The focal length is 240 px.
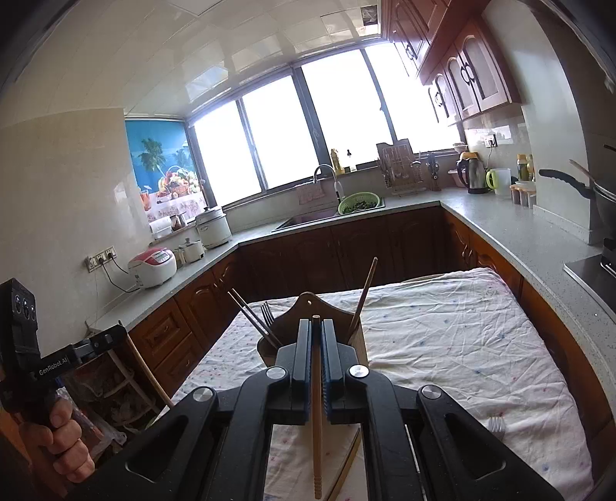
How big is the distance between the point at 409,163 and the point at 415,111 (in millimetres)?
642

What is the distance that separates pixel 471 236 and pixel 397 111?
1.50 metres

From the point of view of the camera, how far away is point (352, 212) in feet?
5.33

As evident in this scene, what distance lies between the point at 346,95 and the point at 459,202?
144.6cm

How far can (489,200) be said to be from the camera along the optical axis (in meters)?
0.96

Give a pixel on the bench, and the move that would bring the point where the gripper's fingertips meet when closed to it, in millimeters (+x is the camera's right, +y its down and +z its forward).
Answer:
(454,347), offset (262, 117, 236)

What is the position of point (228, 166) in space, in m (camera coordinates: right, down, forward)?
(-0.903, -1.048, 2.281)

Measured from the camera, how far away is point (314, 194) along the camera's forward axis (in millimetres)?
1969

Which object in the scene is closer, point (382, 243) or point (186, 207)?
point (382, 243)

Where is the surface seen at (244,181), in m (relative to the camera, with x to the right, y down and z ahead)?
(-0.715, -0.868, 2.304)

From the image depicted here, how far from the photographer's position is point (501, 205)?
848 millimetres

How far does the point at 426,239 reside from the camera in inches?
52.63

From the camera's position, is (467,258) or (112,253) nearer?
(467,258)

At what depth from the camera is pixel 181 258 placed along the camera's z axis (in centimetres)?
150.5

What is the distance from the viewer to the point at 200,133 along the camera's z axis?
2176mm

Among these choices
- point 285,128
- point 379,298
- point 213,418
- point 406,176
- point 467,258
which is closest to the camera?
point 213,418

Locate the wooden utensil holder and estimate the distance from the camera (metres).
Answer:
[308, 306], 0.351 metres

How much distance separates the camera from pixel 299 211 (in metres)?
2.08

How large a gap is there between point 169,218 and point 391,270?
1809mm
